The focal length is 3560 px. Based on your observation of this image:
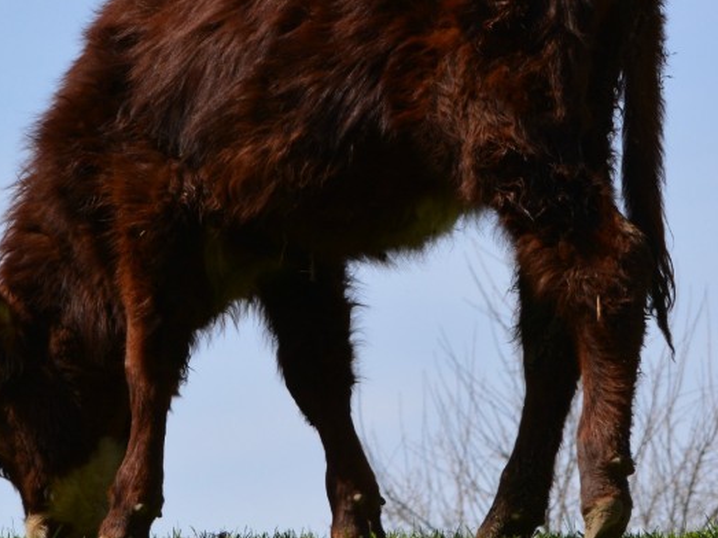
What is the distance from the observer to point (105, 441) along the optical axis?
18.8m

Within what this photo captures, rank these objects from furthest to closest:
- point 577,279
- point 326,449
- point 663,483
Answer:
point 663,483
point 326,449
point 577,279

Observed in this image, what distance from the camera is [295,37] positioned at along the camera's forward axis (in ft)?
52.9

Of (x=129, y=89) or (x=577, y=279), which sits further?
(x=129, y=89)

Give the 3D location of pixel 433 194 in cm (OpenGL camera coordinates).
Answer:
(34, 34, -1614)

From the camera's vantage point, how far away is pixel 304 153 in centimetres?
1597

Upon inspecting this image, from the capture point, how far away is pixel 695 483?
36.4 meters

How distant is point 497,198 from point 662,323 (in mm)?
1047

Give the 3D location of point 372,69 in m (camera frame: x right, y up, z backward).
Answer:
(0.06, 0.88, -15.65)

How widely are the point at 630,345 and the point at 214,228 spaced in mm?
2957

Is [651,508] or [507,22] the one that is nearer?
[507,22]

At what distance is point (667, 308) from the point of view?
50.9 ft

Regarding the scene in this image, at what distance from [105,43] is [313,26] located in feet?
7.93

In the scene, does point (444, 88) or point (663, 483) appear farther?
point (663, 483)

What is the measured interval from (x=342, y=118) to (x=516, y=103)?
3.45 feet

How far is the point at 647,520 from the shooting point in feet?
118

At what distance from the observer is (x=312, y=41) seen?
16.0 meters

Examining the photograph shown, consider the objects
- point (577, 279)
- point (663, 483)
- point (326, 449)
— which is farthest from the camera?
point (663, 483)

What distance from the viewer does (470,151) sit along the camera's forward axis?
1501 centimetres

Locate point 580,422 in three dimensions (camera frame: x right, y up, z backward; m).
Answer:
(0.93, -0.64, -14.97)

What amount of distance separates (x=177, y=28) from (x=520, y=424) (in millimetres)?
2603

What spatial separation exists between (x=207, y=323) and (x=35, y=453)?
1.28 m

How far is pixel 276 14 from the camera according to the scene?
1632 centimetres
